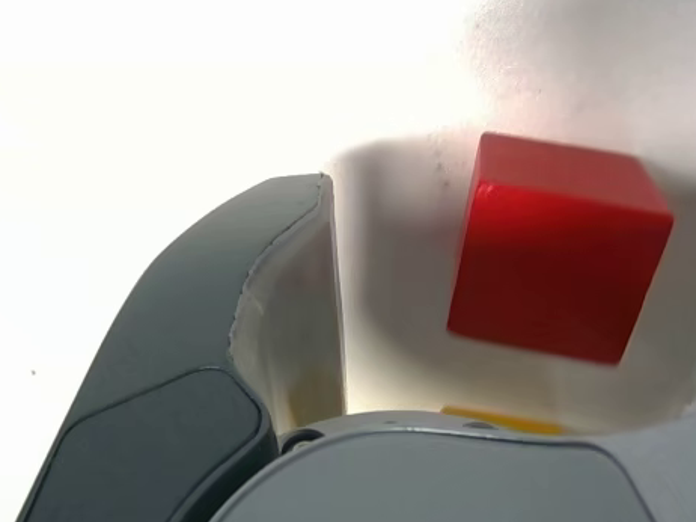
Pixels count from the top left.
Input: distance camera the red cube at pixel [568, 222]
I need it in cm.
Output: 12.3 cm
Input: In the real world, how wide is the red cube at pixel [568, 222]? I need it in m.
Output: 0.041 m
